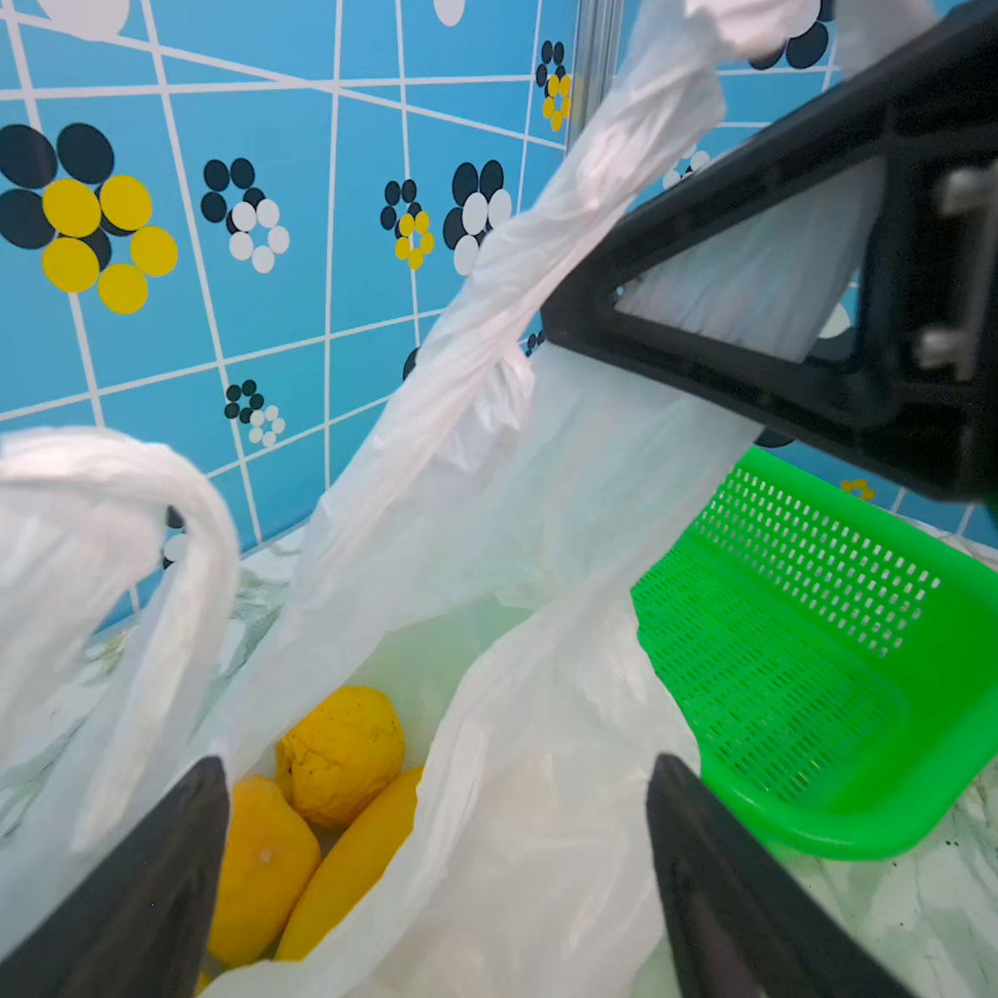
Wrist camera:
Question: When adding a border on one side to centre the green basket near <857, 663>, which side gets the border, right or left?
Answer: right

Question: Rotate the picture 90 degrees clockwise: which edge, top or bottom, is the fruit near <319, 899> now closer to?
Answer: top

